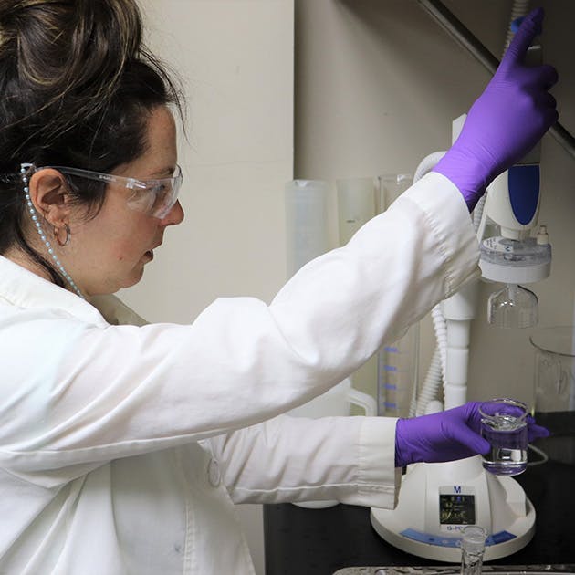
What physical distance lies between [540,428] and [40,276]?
2.66 ft

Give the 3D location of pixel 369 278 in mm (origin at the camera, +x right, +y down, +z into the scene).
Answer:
(92, -10, 896)

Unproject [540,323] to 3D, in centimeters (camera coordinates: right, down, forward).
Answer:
(60, 9, 190)

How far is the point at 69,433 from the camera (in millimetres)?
892

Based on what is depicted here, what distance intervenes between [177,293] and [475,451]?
0.87 meters

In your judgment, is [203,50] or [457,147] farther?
[203,50]

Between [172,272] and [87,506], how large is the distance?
89cm

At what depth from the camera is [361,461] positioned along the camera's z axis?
1.29 metres

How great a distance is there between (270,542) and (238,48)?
1.03 meters

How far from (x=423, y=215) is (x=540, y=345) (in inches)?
40.4

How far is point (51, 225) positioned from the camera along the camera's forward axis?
3.51ft

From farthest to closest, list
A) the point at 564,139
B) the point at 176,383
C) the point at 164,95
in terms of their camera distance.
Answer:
the point at 564,139 → the point at 164,95 → the point at 176,383

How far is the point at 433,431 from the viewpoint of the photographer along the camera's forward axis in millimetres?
1281

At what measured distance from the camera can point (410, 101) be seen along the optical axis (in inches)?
70.9

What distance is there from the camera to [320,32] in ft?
5.79

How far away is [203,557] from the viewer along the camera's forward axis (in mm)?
1118

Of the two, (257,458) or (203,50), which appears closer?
(257,458)

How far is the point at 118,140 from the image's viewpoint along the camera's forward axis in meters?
1.04

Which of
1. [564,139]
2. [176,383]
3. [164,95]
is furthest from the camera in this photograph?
[564,139]

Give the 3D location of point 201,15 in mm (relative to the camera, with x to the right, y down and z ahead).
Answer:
(-186, -586, 1720)

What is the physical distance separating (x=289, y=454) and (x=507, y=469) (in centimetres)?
34

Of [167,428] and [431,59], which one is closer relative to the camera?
[167,428]

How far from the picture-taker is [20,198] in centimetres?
105
